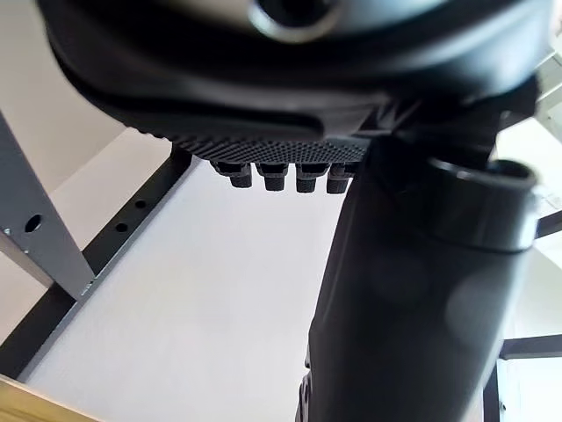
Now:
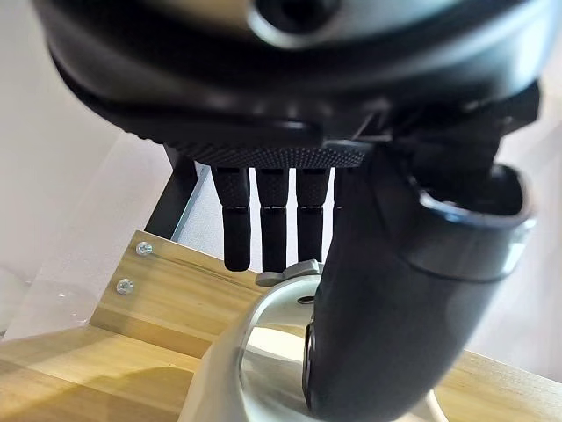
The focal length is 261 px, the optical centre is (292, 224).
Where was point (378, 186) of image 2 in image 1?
on the gripper
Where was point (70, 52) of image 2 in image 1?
on the gripper
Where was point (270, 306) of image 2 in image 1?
out of view
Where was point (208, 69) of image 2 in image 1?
on the gripper
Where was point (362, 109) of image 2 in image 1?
on the gripper
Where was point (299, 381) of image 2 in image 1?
out of view
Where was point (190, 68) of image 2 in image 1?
on the gripper
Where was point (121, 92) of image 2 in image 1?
on the gripper
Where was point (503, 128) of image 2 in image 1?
on the gripper
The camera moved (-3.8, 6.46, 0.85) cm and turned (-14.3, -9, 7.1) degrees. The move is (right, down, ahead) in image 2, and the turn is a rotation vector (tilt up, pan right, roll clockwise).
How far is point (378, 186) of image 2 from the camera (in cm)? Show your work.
In image 1: it moves with the camera, so can't triangulate
Estimated depth ≈ 4.6 cm
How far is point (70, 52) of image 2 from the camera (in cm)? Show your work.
In image 1: it moves with the camera, so can't triangulate
Estimated depth ≈ 4.5 cm
